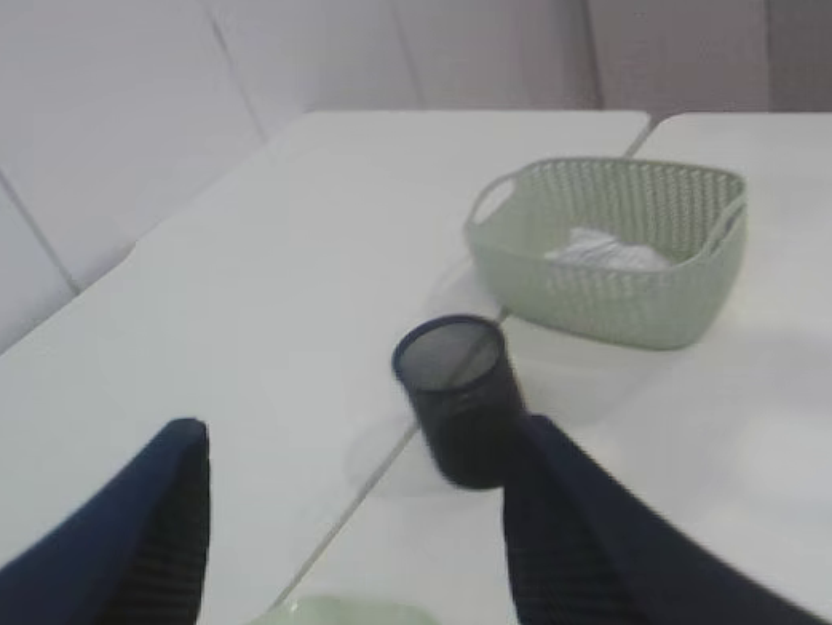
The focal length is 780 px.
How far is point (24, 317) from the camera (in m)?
1.027
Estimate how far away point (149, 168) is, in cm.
113.3
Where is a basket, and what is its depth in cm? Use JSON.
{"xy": [676, 208], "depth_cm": 68.9}
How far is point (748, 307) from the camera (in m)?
0.638
